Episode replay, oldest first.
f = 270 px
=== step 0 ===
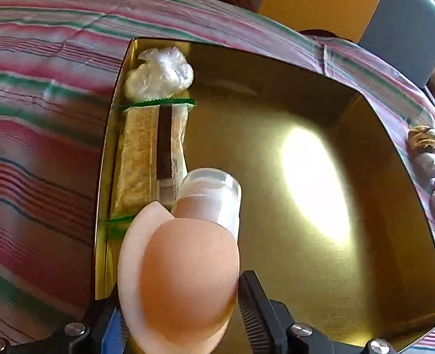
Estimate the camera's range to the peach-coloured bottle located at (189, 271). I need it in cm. 9.5
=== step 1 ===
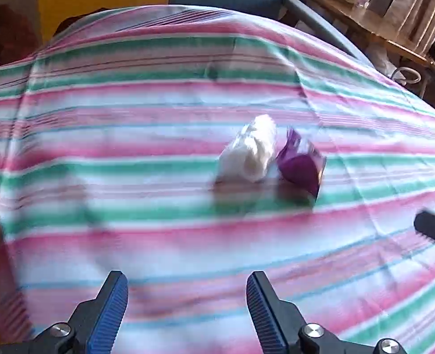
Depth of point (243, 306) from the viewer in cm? 17.7
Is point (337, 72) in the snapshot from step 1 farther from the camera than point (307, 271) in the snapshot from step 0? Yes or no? Yes
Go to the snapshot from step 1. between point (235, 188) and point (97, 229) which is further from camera point (235, 188)
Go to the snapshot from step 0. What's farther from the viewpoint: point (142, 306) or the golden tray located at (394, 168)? golden tray located at (394, 168)
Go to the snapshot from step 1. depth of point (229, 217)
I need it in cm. 21.9
